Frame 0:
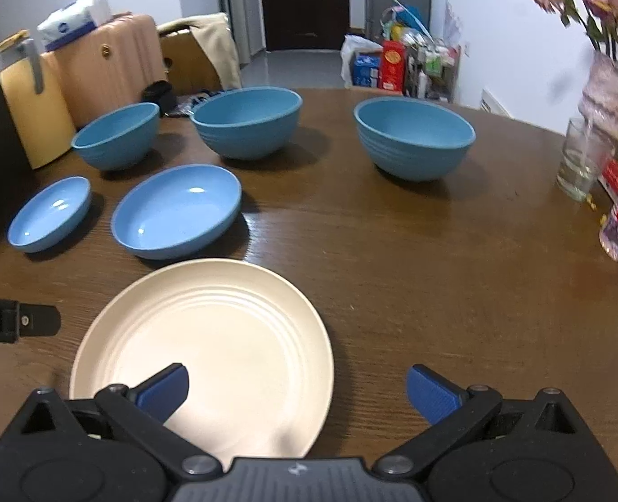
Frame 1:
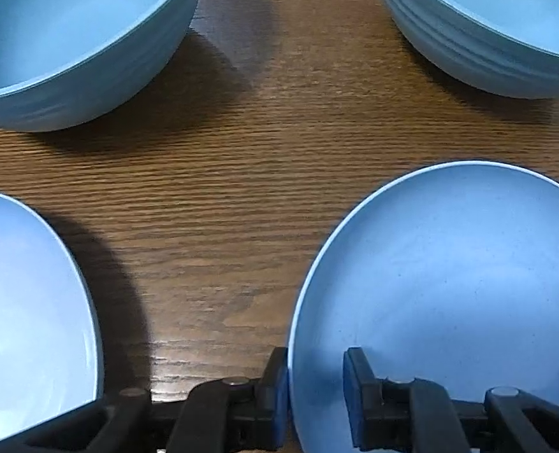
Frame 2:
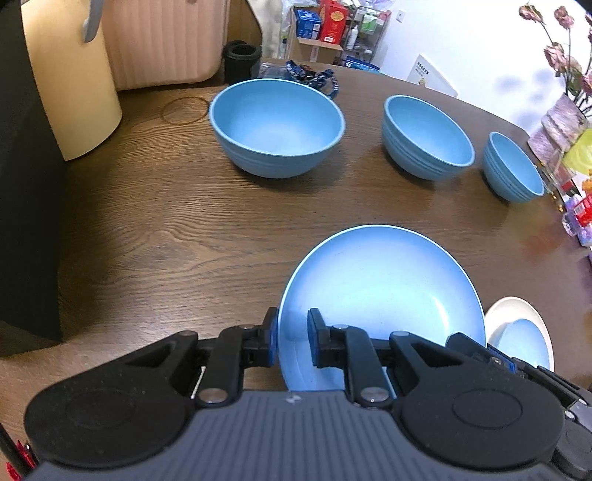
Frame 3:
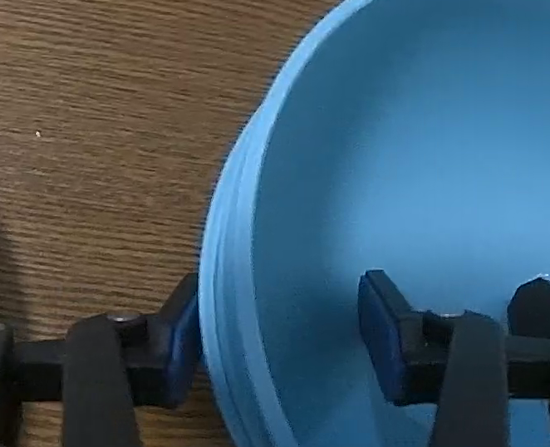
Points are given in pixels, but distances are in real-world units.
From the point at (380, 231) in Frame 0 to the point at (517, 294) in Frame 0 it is 15.5 centimetres.
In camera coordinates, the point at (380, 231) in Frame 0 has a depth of 33.8 centimetres.
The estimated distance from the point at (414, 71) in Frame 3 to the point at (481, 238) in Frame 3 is 5.7 centimetres.
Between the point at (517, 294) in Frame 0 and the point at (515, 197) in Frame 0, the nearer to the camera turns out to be the point at (517, 294) in Frame 0.
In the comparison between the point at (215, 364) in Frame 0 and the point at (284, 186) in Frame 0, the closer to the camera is the point at (215, 364) in Frame 0.
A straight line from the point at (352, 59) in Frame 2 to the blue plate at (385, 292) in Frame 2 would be 205.7 centimetres long.
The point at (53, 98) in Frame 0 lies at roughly 48.9 centimetres from the camera.
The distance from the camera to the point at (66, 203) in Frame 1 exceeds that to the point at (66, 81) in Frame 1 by 5.5 centimetres.
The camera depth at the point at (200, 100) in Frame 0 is 61.5 centimetres.
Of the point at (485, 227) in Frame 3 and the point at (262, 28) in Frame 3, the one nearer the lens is the point at (485, 227) in Frame 3.
